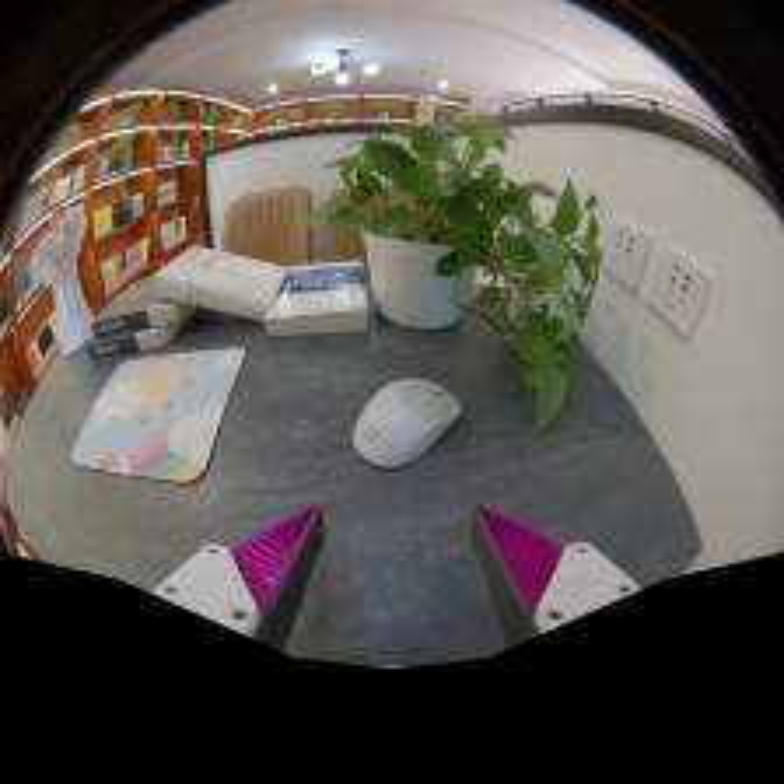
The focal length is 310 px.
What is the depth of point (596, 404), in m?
0.323
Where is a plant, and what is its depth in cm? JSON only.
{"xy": [547, 313], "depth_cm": 31.3}
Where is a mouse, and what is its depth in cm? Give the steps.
Position in the image: (404, 418)
Edge pixels: (375, 394), (427, 446)
Size in pixels = √((427 − 375)² + (446 − 394)²) = 74 px
Actual size ≈ 6.2 cm
Depth = focal length × actual size ÷ size in pixels = 310 × 6.2 ÷ 74 = 26.0 cm
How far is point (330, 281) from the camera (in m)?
0.463
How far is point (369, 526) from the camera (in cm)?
21.2
